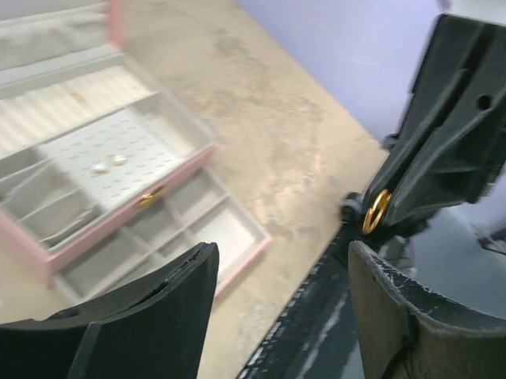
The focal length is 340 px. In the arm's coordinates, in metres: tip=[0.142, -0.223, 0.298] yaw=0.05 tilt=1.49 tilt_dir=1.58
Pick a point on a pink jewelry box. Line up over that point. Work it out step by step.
Pink jewelry box: pixel (86, 148)
Where the gripper would land: (153, 363)
Offset right in the picture ≈ -0.128 m
Offset up in the picture ≈ 0.178 m
Picture right, in the arm's axes = (cos(yaw), sin(yaw)) = (cos(0.05), sin(0.05)) = (0.999, 0.050)
Picture up, in the arm's axes = (-sin(yaw), cos(yaw)) = (-0.050, 0.999)
Move = offset right × picture right + offset up × picture up = -0.128 × (0.999, 0.050) + 0.178 × (-0.050, 0.999) = (-0.137, 0.171) m
Goal = tip + move = (0.142, -0.223) + (-0.137, 0.171) = (0.005, -0.052) m
Length of the move = √((-0.137)² + 0.171²) = 0.219 m
Lined up before the move (within 0.02 m)? 0.219 ≥ 0.02, so no
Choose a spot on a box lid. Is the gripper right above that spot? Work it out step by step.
Box lid: pixel (18, 32)
Where the gripper would land: (153, 363)
Offset right in the picture ≈ -0.215 m
Offset up in the picture ≈ 0.251 m
Picture right, in the arm's axes = (cos(yaw), sin(yaw)) = (cos(0.05), sin(0.05)) = (0.999, 0.050)
Picture up, in the arm's axes = (-sin(yaw), cos(yaw)) = (-0.050, 0.999)
Move = offset right × picture right + offset up × picture up = -0.215 × (0.999, 0.050) + 0.251 × (-0.050, 0.999) = (-0.227, 0.240) m
Goal = tip + move = (0.142, -0.223) + (-0.227, 0.240) = (-0.085, 0.017) m
Length of the move = √((-0.227)² + 0.240²) = 0.330 m
Lined up (within 0.02 m)? 0.330 ≥ 0.02, so no
